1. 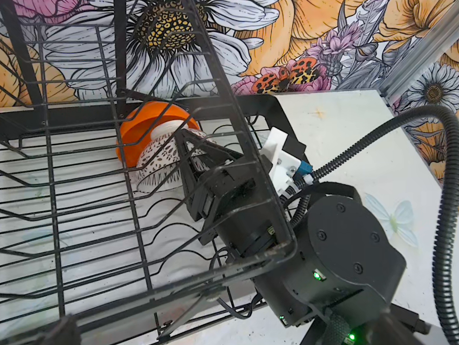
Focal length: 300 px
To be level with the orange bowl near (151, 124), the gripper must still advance 28.4 cm.
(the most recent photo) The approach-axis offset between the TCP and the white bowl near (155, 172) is 28.1 cm.
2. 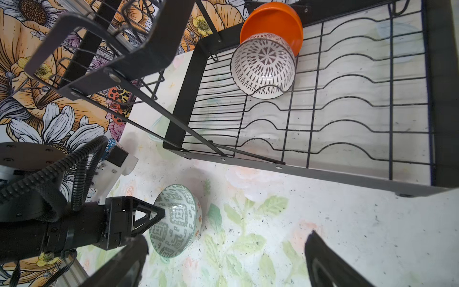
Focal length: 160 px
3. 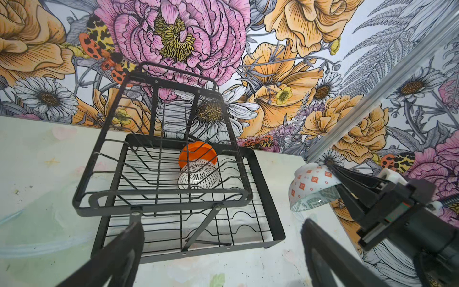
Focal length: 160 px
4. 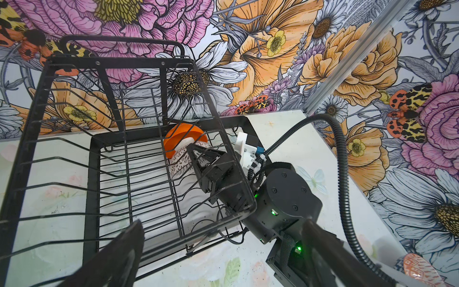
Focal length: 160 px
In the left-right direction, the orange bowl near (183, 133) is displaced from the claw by 8.7 cm to the left.
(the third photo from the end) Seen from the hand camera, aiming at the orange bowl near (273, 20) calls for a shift up.
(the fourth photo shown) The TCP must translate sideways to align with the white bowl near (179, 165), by 10.0 cm to the left.
